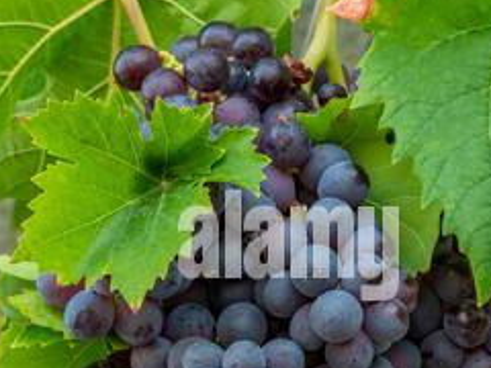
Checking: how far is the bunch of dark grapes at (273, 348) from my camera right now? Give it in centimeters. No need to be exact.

69

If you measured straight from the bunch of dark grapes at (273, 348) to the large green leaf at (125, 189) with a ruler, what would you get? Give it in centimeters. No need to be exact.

7

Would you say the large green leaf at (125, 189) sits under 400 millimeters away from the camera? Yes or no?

no

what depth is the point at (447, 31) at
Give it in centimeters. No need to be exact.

72

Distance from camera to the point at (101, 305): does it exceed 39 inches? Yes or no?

no

